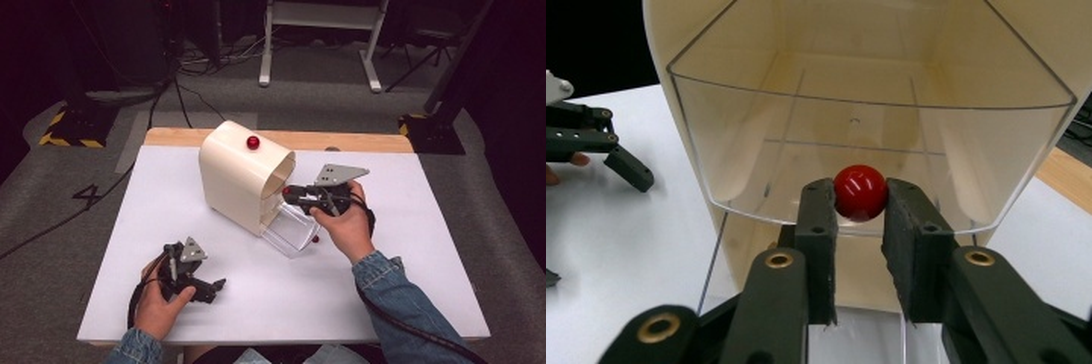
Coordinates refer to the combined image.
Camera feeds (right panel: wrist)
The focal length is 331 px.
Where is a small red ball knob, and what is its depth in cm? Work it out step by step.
Position in the image: (862, 192)
Endpoints: (859, 164), (859, 222)
Apparent size = 222 - 164 = 58 px
True size ≈ 1.9 cm
Depth = focal length × true size / apparent size = 331 × 1.9 / 58 = 10.8 cm
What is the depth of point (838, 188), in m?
0.107
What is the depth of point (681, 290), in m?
0.221
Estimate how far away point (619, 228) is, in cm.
25.6
